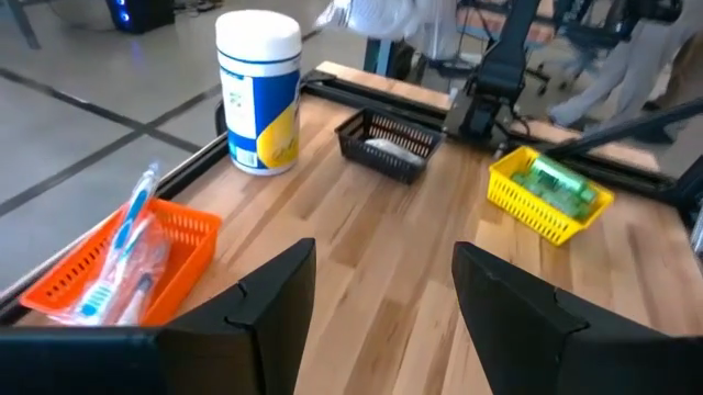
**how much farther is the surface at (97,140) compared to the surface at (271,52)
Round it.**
How much farther the surface at (97,140) is than the surface at (271,52) from the camera: 1.80 metres.

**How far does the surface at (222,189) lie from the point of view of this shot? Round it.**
The distance from the camera to the surface at (222,189) is 0.54 metres.

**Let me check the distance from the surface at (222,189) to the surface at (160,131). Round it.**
The Euclidean distance from the surface at (222,189) to the surface at (160,131) measures 2.21 metres.

